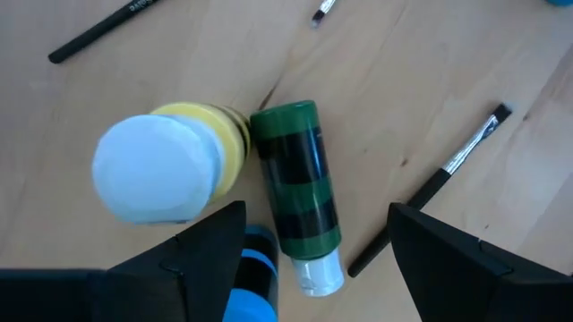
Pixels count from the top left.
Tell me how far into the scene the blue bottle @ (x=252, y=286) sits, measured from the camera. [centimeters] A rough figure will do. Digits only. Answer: 11
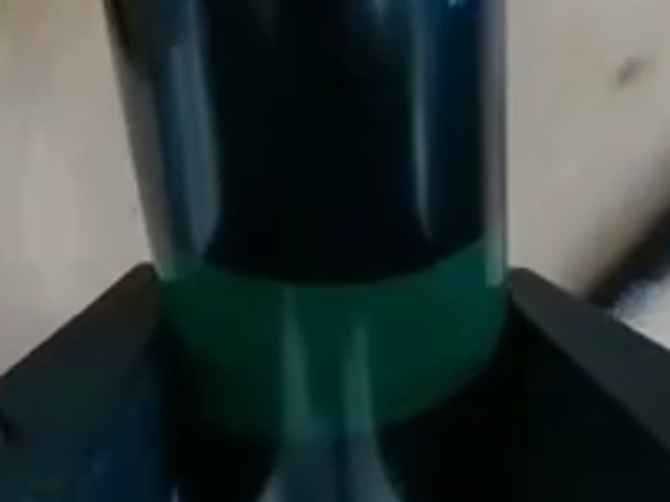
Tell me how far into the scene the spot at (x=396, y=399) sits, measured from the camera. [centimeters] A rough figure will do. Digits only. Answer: 9
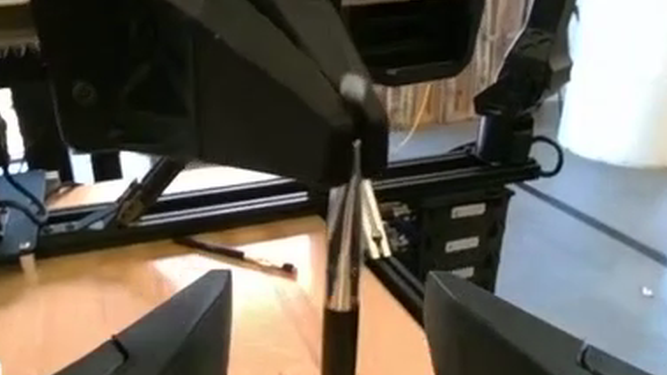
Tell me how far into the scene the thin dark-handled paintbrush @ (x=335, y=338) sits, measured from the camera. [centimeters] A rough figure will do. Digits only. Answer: 10
